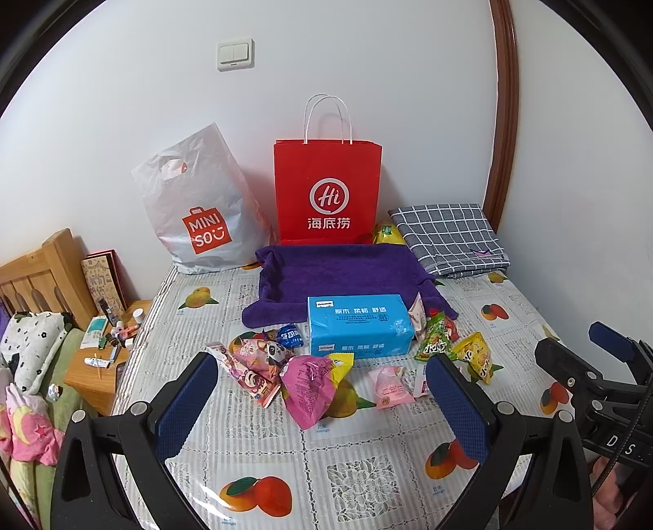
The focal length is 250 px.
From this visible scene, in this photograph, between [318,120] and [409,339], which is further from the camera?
[318,120]

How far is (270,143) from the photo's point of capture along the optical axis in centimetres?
52.2

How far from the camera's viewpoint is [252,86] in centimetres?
42.6

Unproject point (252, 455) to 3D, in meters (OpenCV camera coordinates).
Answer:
(-0.084, 0.207, 0.242)

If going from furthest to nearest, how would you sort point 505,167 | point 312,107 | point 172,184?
point 505,167, point 312,107, point 172,184

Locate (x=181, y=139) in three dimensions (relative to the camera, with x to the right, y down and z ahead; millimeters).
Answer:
(-348, -357, 473)

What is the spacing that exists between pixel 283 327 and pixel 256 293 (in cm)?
11.9

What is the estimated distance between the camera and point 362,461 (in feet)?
0.797

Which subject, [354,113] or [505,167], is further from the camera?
[505,167]

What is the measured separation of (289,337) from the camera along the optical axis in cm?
38.2

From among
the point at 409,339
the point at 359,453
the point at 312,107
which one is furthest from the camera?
the point at 312,107

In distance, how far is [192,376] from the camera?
8.3 centimetres

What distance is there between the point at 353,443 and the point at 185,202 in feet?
1.641

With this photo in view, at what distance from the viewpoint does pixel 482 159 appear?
0.608 m

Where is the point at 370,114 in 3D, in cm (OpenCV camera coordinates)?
(11.9, -41.4, 50.7)

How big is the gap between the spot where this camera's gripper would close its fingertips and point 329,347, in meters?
0.227

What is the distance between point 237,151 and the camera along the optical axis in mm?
519

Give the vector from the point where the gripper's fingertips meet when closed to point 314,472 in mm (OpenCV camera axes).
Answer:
(-8, 185, 100)

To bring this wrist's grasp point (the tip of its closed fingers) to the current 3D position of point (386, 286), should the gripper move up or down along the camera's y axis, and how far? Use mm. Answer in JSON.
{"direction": "up", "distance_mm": 28}

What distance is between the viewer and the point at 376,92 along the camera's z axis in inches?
18.52

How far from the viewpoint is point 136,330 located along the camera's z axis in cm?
59.6

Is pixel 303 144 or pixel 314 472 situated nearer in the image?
pixel 314 472

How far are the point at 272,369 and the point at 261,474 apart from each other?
140 mm

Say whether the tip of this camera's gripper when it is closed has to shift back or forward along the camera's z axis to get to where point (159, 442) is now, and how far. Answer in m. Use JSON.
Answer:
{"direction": "back", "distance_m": 0.077}

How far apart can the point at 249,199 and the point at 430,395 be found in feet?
1.621

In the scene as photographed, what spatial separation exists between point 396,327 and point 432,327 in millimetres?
74

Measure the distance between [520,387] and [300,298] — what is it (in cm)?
44.3
